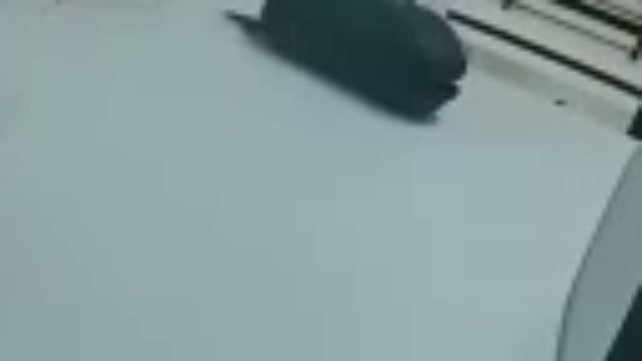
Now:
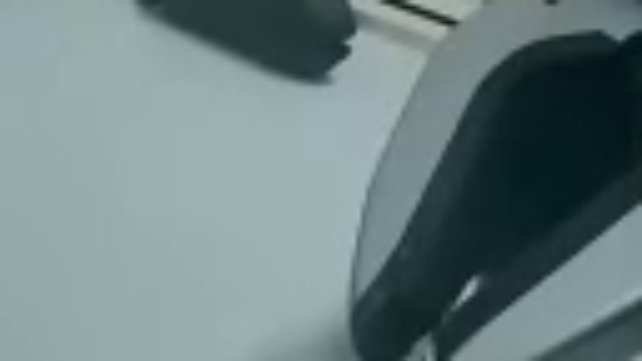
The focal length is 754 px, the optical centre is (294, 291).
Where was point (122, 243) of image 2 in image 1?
[231, 290]
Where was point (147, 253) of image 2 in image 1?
[257, 302]
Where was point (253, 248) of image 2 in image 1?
[364, 301]
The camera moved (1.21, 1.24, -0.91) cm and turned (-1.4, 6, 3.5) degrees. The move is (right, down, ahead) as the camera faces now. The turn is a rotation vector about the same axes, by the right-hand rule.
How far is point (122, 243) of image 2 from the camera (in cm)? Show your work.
Match in image 1: (231, 290)
Lens distortion: small
With the camera's turn undone = (231, 290) rotated by (1.4, -6, -3.5) degrees = (150, 278)
Disparity in y = 278 - 243 = 35 px
Pixels from centre = 278 - 291 = -13 px
Depth = (focal length * move down - pixels from centre * move ahead) / disparity = (754 * 1.24 - (-13) * (-0.91)) / 35 = (934.96 - 11.83) / 35 = 923.13 / 35 = 26.4 cm
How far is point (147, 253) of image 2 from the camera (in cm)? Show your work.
Match in image 1: (257, 302)
Lens distortion: small
With the camera's turn undone = (257, 302) rotated by (1.4, -6, -3.5) degrees = (177, 288)
Disparity in y = 288 - 253 = 35 px
Pixels from centre = 288 - 291 = -3 px
Depth = (focal length * move down - pixels from centre * move ahead) / disparity = (754 * 1.24 - (-3) * (-0.91)) / 35 = (934.96 - 2.73) / 35 = 932.23 / 35 = 26.6 cm
